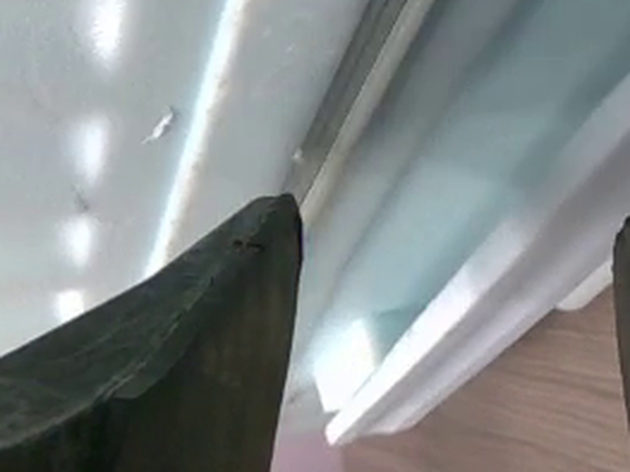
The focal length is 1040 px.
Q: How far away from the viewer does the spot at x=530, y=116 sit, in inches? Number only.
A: 6.8
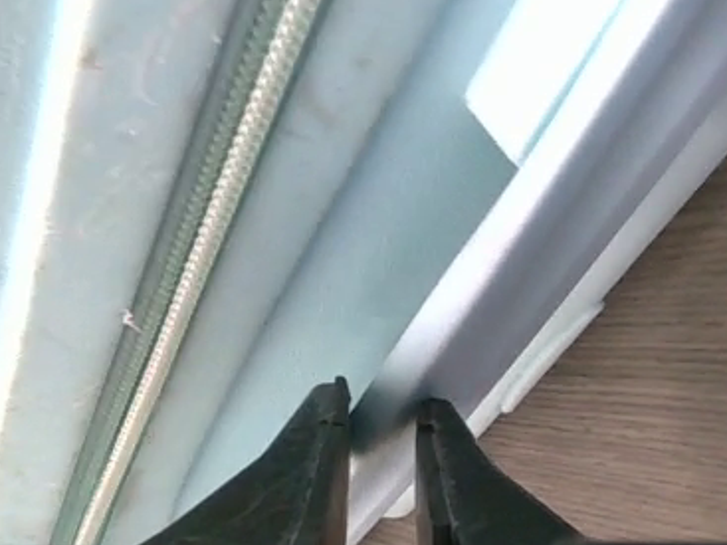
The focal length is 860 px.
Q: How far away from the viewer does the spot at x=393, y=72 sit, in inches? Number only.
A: 4.3
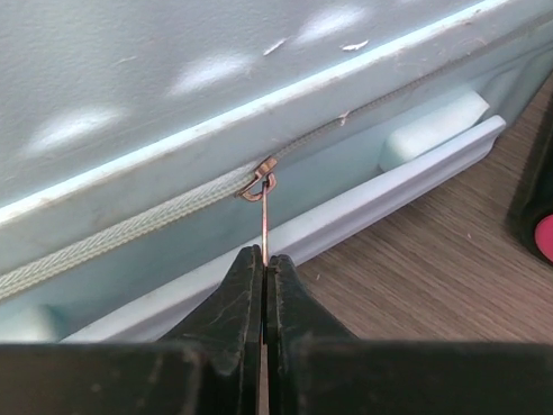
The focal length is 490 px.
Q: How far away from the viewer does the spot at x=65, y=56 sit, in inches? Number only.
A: 3.6
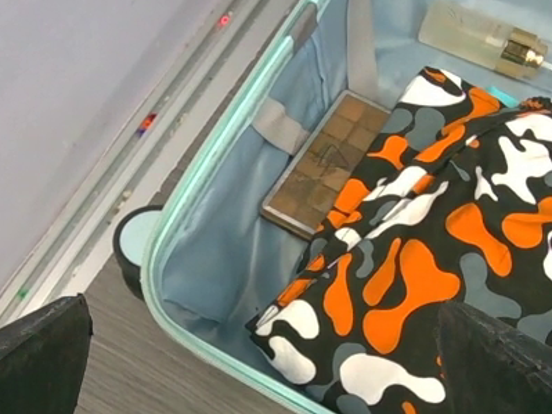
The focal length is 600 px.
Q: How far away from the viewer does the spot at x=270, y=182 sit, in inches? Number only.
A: 16.4
